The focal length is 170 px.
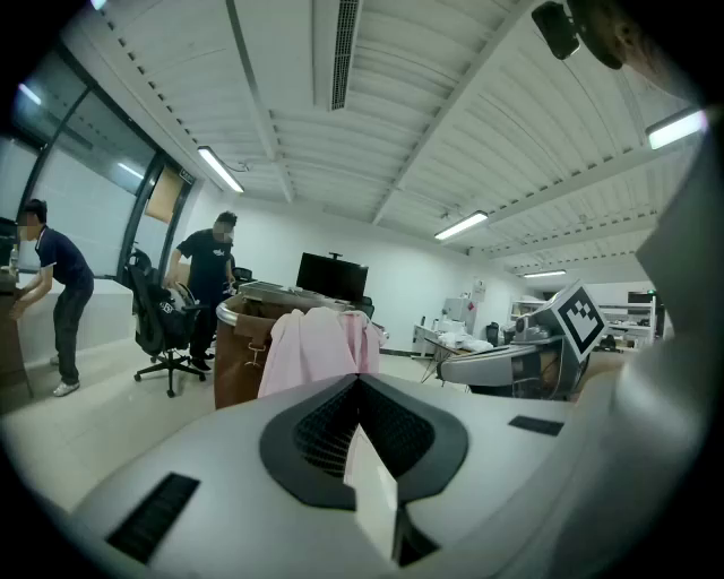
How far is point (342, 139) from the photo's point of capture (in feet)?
5.69

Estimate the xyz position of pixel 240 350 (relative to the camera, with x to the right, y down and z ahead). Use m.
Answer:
(-0.234, 0.124, 0.283)

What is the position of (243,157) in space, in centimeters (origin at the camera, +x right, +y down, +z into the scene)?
(-194.2, -216.6, 211.3)

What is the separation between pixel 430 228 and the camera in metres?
3.73

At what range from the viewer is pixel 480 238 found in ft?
11.41

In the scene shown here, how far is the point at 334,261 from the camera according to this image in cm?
311.4

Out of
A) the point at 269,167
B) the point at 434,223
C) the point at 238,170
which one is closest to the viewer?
the point at 238,170

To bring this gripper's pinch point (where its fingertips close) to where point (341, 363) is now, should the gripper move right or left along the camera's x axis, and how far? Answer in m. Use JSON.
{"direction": "left", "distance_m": 0.040}

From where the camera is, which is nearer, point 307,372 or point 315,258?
point 307,372

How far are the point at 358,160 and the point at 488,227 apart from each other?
8.815 ft

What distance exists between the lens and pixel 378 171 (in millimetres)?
2237

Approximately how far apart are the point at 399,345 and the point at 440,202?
9.996 feet

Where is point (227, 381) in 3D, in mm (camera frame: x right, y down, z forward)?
(-282, 203, 282)

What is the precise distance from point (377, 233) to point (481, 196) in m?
2.17

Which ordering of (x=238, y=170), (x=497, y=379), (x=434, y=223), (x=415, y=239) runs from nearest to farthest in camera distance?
(x=497, y=379) < (x=238, y=170) < (x=434, y=223) < (x=415, y=239)

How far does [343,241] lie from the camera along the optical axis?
3.57 meters

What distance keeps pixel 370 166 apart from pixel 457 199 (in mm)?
1511

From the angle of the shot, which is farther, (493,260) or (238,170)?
(493,260)

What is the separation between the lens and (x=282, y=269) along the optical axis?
331.4cm

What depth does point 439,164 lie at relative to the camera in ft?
5.95

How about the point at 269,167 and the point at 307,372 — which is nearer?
the point at 307,372

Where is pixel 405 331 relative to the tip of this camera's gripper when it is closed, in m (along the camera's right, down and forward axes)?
(1.033, 0.978, 3.643)

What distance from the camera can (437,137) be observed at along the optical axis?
4.166 ft

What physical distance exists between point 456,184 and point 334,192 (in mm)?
2175

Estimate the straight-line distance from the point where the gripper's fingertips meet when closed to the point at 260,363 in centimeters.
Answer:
28.9

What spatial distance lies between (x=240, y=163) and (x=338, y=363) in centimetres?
297.2

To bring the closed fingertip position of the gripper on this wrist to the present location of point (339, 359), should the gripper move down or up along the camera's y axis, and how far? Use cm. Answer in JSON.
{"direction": "down", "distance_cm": 6.9}
